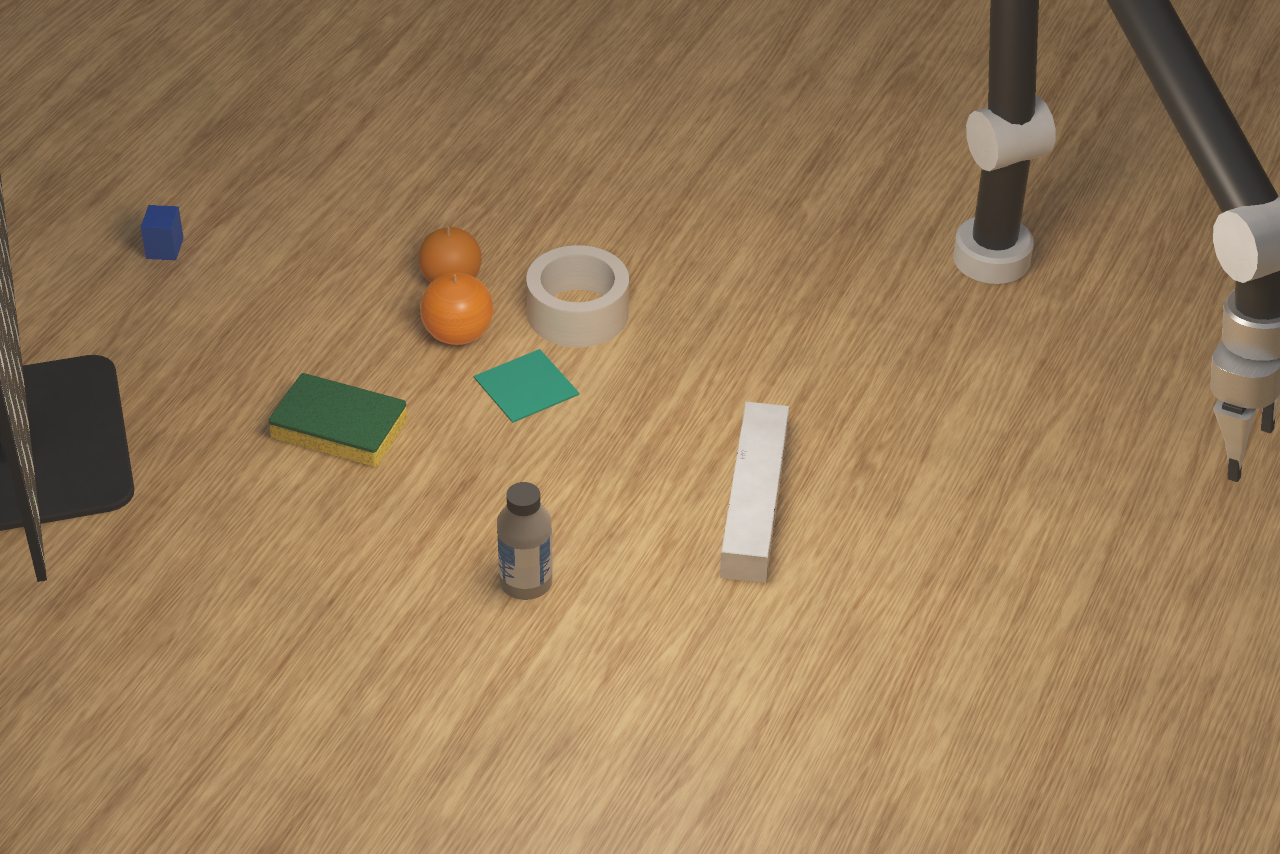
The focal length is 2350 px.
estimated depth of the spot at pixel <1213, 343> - 2.41m.
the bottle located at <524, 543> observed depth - 2.09m.
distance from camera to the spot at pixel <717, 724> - 2.04m.
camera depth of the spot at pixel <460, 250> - 2.41m.
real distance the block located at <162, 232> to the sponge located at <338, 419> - 0.34m.
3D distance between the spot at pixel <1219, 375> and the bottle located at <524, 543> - 0.63m.
